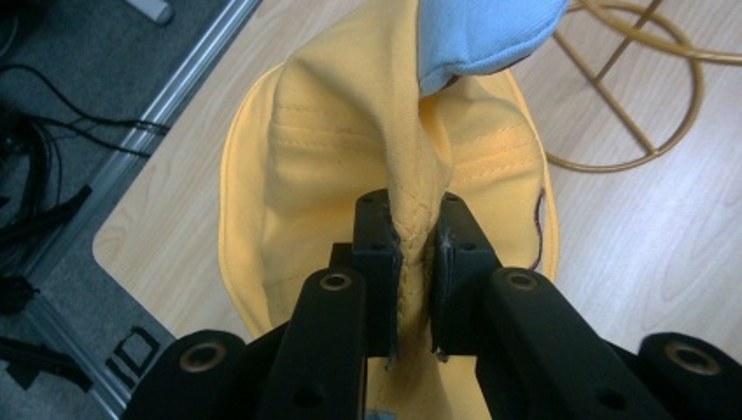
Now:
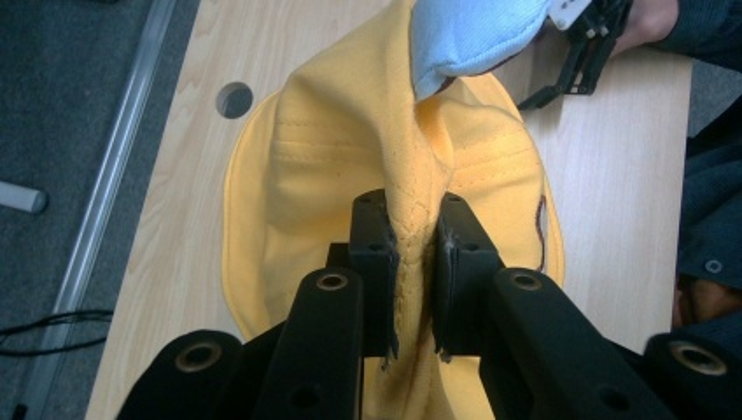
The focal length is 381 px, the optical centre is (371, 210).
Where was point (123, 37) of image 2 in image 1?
out of view
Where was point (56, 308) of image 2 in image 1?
[144, 117]
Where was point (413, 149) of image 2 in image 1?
moved
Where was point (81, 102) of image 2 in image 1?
out of view
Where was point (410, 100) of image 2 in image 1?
moved
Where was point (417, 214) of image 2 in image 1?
moved
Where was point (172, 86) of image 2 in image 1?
out of view
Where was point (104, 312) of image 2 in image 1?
hidden
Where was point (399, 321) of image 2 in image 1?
moved
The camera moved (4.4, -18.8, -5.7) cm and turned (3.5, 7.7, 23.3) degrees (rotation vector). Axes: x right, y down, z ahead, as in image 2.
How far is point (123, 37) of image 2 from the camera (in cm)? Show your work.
Same point in image 1: out of view, so can't triangulate
Estimated depth ≈ 127.7 cm
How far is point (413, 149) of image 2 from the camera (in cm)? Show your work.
Same point in image 1: it moved, so can't triangulate
Estimated depth ≈ 9.0 cm
